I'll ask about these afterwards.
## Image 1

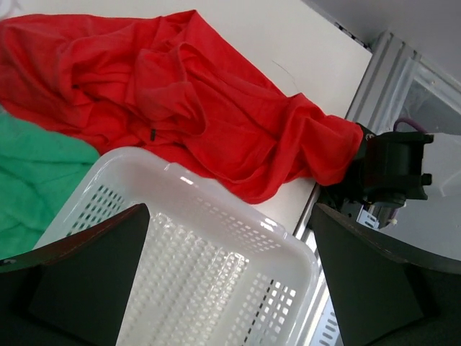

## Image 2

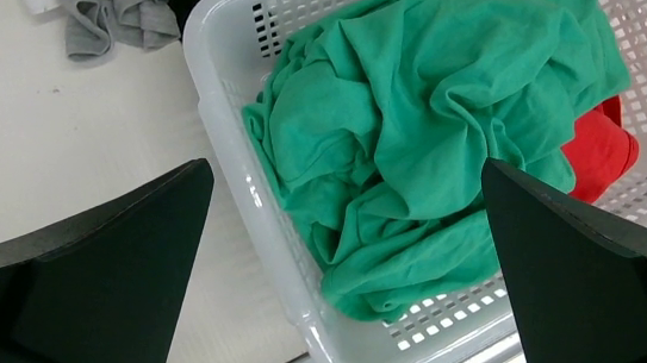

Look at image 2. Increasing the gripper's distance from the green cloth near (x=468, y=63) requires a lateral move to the left.
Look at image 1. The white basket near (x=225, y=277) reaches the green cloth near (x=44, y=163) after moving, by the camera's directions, 0.196 metres left, 0.151 metres up and 0.079 metres back.
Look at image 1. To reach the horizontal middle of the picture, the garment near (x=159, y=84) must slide right.
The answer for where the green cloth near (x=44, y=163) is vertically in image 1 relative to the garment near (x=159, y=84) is down.
